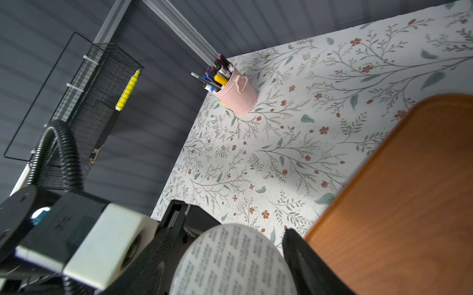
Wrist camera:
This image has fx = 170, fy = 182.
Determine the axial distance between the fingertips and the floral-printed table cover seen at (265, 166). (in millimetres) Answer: ~269 mm
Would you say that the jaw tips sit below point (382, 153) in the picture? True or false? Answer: true
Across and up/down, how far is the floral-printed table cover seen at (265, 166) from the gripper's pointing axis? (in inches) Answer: right by 3.3 in / down by 5.1 in
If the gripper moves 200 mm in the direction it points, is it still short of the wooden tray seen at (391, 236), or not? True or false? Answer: false
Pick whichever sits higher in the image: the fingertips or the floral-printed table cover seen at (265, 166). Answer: the floral-printed table cover seen at (265, 166)
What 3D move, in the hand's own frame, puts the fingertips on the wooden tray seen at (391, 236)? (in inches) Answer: right by 8.4 in / down by 4.4 in / forward by 3.3 in
